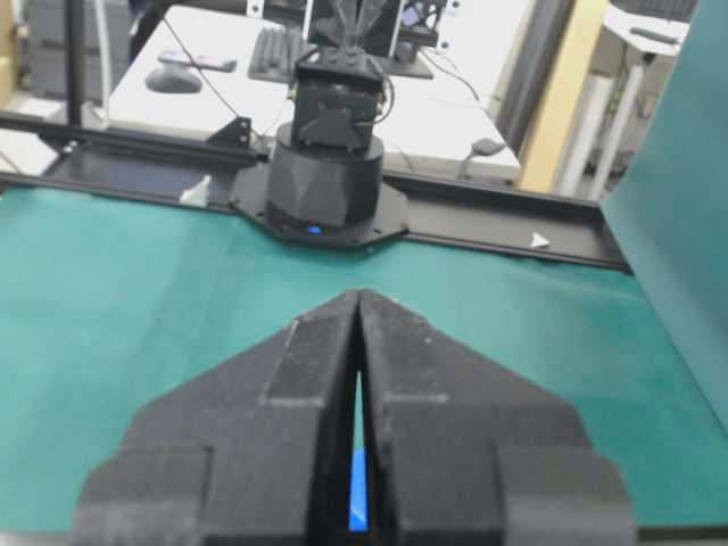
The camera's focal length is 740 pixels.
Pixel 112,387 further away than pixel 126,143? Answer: No
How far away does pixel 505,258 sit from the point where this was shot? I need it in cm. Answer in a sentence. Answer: Looking through the camera, pixel 505,258 is about 69.8 centimeters away.
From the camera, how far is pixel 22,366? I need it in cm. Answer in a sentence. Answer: The camera sees pixel 22,366 at a depth of 43.7 centimeters.
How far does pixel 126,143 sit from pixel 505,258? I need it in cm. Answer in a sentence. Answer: Measured in 3D, the distance from pixel 505,258 to pixel 126,143 is 38.4 centimeters.
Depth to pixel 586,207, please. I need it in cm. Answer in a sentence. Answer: Pixel 586,207 has a depth from the camera of 81.6 centimeters.
